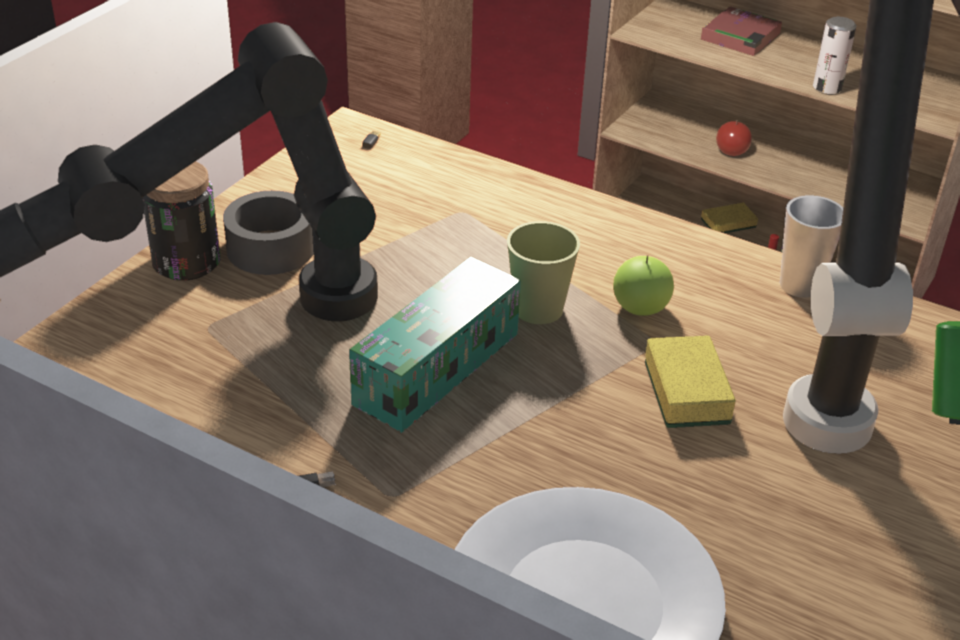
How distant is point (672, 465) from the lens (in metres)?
1.252

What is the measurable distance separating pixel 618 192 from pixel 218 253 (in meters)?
1.565

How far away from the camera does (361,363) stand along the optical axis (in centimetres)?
125.8

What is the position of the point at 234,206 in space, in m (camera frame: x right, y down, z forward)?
(-0.284, -0.131, 1.494)

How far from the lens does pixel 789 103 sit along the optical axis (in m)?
2.682

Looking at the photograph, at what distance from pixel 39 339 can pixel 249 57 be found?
15.52 inches

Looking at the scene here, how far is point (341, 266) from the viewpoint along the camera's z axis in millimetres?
1382

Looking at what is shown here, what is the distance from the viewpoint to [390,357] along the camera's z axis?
125.0cm

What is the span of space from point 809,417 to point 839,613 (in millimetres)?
214

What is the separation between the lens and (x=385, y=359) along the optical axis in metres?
1.247

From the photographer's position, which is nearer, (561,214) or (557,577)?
(557,577)

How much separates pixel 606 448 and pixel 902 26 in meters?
0.474

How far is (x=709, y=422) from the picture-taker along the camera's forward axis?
129.4 centimetres

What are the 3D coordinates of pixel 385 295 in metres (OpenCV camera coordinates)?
(-0.106, -0.027, 1.449)

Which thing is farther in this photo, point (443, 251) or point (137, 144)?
point (443, 251)

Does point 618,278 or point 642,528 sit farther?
point 618,278

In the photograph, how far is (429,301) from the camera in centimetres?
132.1
